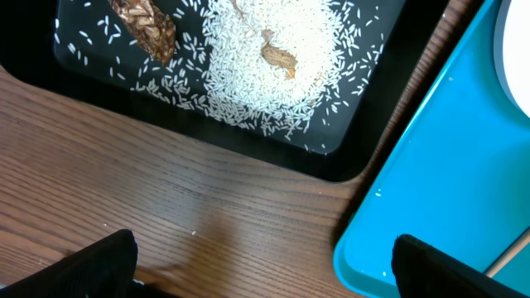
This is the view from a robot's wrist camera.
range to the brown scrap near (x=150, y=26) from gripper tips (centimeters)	17
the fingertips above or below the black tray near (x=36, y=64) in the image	below
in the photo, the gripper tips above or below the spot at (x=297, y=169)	below
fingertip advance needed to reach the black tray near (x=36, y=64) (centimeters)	13
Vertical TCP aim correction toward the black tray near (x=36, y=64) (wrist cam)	up
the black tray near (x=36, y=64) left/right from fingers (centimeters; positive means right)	-17
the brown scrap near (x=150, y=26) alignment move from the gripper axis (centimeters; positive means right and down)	-8, -7
